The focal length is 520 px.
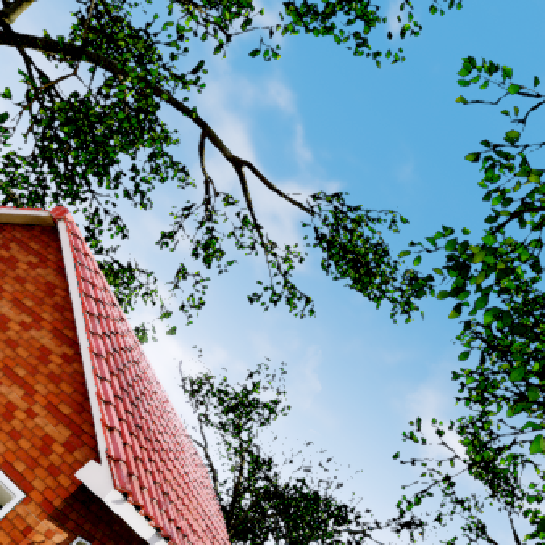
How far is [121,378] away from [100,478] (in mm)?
2867

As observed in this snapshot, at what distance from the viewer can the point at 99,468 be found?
24.5ft

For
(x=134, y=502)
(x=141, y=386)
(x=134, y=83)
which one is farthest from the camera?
(x=141, y=386)

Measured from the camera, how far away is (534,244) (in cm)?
456

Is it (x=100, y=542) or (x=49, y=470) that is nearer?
(x=49, y=470)

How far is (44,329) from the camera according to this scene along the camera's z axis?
9.82m

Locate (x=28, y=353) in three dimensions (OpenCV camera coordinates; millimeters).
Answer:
(-4201, 1500, 9477)

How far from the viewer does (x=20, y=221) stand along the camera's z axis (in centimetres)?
1194

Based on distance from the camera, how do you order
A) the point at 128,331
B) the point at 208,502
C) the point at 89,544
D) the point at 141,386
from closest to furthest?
1. the point at 89,544
2. the point at 141,386
3. the point at 128,331
4. the point at 208,502

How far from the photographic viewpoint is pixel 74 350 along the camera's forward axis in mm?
9403

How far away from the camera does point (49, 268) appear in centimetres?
1094

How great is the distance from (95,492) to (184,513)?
465 centimetres

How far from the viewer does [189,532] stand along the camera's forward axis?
10949 mm

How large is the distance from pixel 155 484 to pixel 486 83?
27.9 ft

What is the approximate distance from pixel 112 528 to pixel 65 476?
1.69 meters

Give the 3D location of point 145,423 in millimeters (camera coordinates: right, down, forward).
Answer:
(-2632, 3278, 11090)

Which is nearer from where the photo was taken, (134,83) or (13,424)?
(13,424)

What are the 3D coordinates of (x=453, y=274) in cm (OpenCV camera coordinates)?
(162, 4, 443)

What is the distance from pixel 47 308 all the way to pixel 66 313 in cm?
43

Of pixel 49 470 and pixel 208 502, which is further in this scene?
pixel 208 502

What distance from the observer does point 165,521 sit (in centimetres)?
911

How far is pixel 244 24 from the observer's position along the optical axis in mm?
9232

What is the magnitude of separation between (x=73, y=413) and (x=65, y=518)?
159 cm
